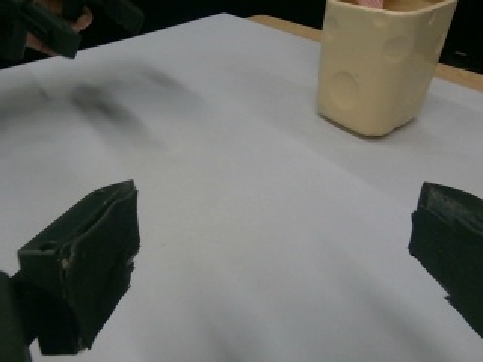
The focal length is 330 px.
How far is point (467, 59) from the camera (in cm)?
171.1
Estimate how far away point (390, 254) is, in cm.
20.7
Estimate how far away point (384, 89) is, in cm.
26.3
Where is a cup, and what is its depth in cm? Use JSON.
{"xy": [382, 42], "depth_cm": 24.2}
